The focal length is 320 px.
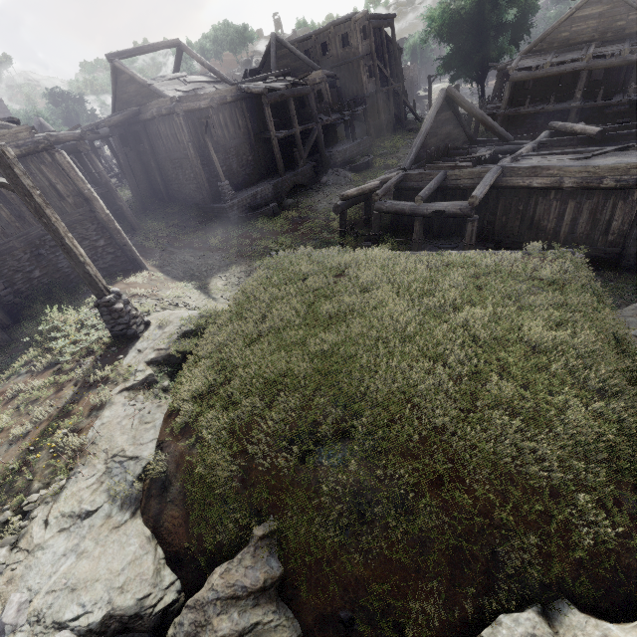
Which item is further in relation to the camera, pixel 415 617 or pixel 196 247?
pixel 196 247

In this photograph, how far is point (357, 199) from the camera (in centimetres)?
1734

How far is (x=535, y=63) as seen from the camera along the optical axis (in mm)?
22938

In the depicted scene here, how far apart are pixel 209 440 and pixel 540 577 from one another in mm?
4625

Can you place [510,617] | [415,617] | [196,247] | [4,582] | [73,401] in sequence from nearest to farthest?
[510,617] → [415,617] → [4,582] → [73,401] → [196,247]

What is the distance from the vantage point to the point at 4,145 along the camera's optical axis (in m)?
6.38

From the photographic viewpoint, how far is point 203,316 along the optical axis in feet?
30.1

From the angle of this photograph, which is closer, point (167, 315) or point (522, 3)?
point (167, 315)

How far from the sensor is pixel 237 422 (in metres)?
5.26

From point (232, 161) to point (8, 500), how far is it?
71.6 feet

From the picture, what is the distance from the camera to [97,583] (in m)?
4.21

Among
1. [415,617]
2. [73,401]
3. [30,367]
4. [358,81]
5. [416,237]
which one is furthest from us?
[358,81]

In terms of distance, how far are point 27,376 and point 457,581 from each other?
10321 mm

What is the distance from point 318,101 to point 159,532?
1212 inches

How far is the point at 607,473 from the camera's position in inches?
158

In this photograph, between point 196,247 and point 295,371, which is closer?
point 295,371

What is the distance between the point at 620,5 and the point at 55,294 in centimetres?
3630

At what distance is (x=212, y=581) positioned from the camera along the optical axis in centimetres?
402

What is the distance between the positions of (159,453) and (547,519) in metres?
5.65

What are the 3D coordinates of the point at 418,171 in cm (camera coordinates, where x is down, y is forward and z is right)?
(-714, 1549, 487)

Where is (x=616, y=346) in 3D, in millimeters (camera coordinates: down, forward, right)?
(497, 5586, 5228)

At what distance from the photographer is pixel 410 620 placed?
366 cm

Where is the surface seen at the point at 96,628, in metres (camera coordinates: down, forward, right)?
(3.83, 3.94, -2.75)
